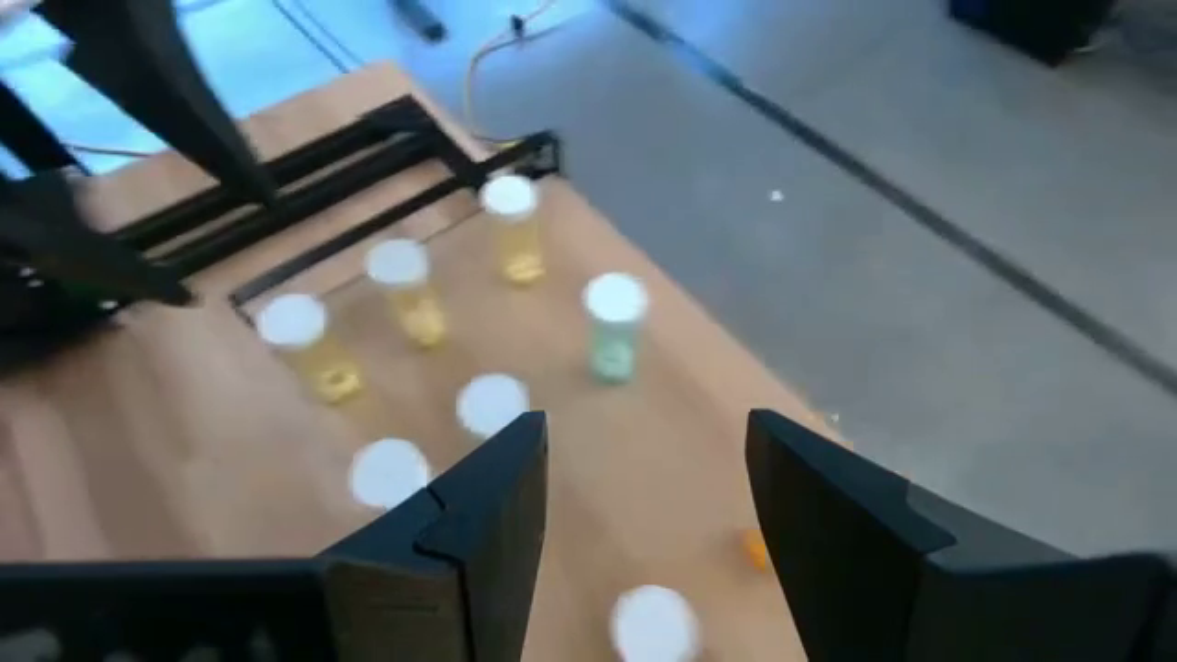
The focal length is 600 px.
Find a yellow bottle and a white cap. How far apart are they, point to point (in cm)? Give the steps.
Yellow bottle: pixel (398, 258), depth: about 27.2 cm
White cap: pixel (655, 626), depth: about 19.1 cm
Offset across the image: about 16.9 cm
Depth offset = 27.2 - 19.1 = 8.1 cm
Distance = sqrt(offset across the image^2 + depth offset^2) = sqrt(16.9^2 + 8.1^2) = 18.7 cm
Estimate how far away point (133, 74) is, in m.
0.212
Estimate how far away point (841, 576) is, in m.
0.073
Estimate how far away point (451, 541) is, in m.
0.061
